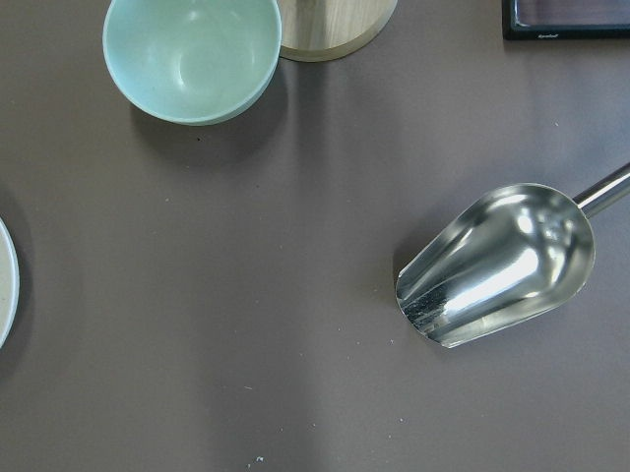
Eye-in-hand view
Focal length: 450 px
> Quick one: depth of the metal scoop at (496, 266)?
0.350 m from the camera.
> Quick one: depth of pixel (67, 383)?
0.383 m from the camera.
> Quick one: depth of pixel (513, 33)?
0.377 m from the camera.
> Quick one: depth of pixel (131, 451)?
0.376 m from the camera.
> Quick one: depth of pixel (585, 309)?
0.367 m from the camera.
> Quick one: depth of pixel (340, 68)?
0.390 m from the camera.
